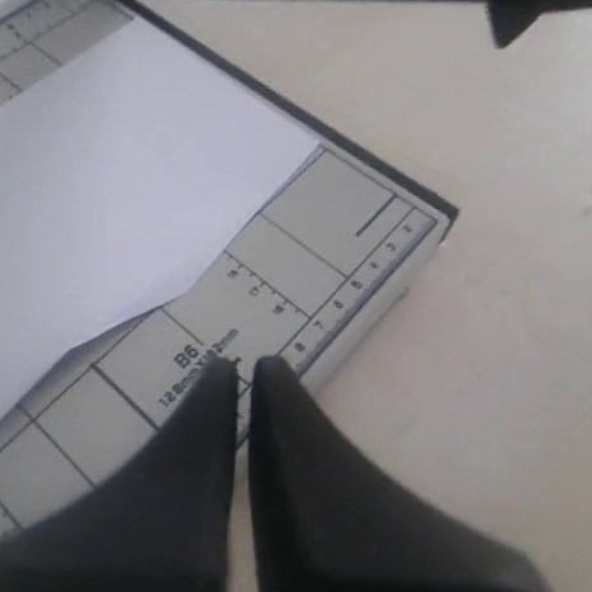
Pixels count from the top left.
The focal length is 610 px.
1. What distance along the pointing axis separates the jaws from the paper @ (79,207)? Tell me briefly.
10.9 cm in the pointing direction.
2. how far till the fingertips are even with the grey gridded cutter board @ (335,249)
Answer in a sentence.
That'd be 9.5 cm.
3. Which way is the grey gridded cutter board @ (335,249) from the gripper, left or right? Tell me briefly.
Going by the photo, right.
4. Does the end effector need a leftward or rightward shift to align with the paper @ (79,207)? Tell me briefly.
Left, as far as I can tell.
